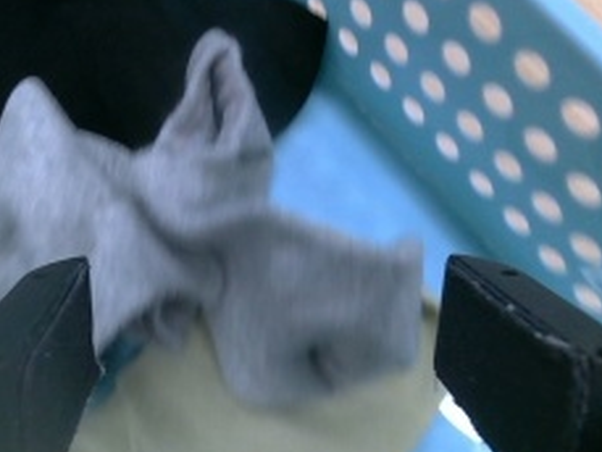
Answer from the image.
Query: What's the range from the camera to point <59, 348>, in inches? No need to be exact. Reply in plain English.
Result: Point <59, 348> appears at a camera distance of 3 in.
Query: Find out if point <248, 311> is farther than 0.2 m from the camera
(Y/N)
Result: N
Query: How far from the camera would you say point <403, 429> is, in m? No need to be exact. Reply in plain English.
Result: The estimated depth of point <403, 429> from the camera is 0.17 m.
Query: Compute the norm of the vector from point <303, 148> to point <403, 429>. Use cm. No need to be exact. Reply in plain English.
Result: From point <303, 148> to point <403, 429> it is 10 cm.
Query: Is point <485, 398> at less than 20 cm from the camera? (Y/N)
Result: Y
